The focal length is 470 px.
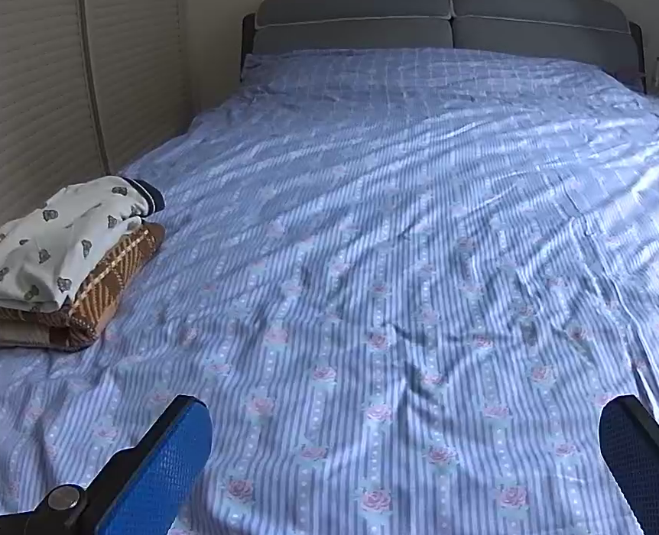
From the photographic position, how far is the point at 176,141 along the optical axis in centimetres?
114.8

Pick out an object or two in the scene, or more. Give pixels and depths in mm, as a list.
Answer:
- striped floral quilt [449, 244]: 586 mm

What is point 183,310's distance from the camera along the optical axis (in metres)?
0.53

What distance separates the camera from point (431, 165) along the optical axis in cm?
81.1

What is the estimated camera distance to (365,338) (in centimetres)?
46.4

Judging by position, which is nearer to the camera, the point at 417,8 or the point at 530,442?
the point at 530,442

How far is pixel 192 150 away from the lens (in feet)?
3.39

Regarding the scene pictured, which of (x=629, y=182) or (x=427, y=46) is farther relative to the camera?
(x=427, y=46)

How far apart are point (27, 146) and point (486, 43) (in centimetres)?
184.3

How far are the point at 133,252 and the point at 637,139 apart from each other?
114.1cm

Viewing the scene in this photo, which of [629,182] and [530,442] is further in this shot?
[629,182]

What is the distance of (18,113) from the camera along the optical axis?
1194 millimetres

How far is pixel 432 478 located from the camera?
0.33 meters

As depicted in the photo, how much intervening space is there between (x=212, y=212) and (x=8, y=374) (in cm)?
39.9

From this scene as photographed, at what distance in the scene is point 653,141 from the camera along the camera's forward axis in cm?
93.0

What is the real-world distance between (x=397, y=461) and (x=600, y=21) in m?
2.25

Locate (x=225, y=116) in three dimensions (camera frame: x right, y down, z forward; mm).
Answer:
(-321, -444, 1334)

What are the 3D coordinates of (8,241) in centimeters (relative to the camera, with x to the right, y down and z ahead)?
(-40.8, -3.2, 49.2)
